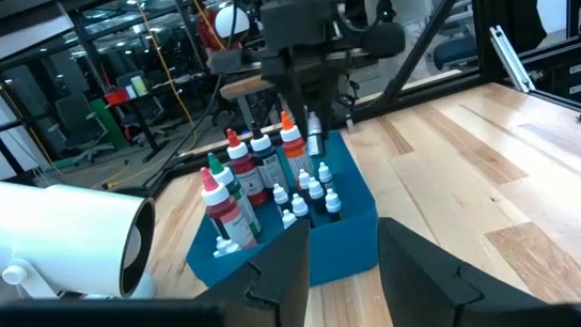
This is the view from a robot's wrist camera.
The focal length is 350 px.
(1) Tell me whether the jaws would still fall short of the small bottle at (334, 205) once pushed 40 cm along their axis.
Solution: no
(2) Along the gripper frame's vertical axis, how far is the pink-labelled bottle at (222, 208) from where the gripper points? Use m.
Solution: It's 0.105 m down.
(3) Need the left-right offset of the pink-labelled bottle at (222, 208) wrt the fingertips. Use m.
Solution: 0.109 m left.
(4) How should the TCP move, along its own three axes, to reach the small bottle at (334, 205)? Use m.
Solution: Move 0.012 m right, 0.113 m down and 0.264 m forward.
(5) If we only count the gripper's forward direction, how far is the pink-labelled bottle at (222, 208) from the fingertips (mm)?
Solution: Close to 238 mm.
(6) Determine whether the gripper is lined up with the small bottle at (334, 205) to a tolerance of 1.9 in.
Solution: no
